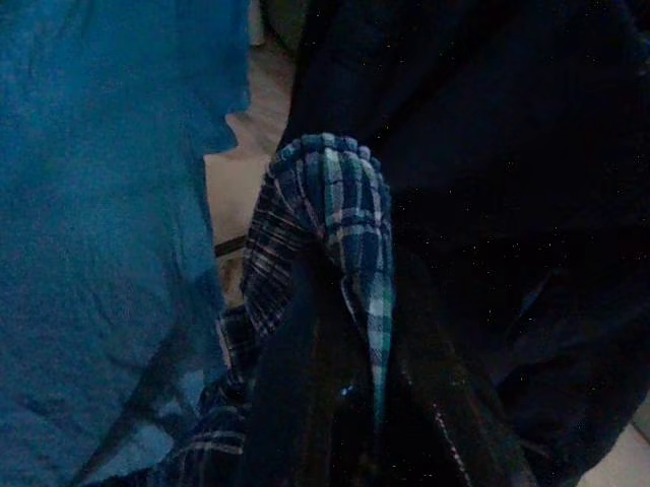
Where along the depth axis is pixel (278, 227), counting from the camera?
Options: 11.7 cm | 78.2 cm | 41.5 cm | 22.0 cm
11.7 cm
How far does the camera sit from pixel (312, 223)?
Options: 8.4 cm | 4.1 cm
8.4 cm
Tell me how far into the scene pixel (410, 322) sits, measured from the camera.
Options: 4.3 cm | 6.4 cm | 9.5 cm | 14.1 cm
6.4 cm
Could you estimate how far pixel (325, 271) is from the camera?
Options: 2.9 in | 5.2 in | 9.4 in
2.9 in
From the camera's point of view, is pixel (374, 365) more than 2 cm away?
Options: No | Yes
Yes
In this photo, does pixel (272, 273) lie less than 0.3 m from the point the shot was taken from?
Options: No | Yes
Yes
